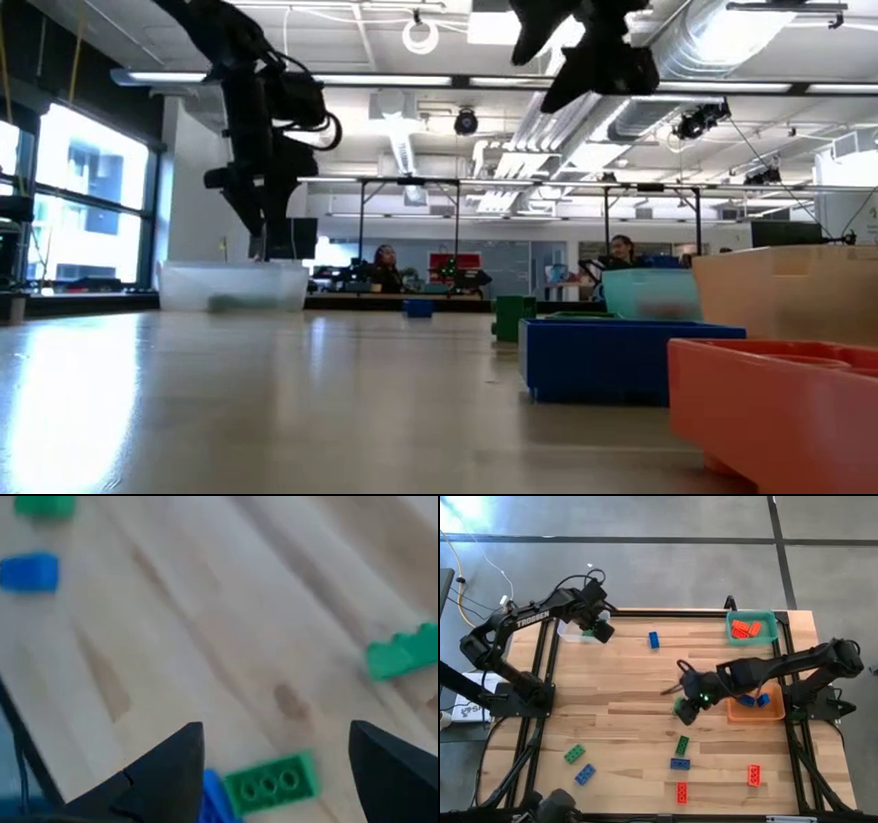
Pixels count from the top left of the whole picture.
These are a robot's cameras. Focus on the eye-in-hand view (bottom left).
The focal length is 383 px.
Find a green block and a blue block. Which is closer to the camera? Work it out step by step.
Green block: at (424, 646), depth: about 22.6 cm
Blue block: at (221, 817), depth: about 28.9 cm
Compare the depths: 22.6 < 28.9
Answer: green block
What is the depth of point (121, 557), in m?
0.36
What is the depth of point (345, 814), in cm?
27.1
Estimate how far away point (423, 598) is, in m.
0.25
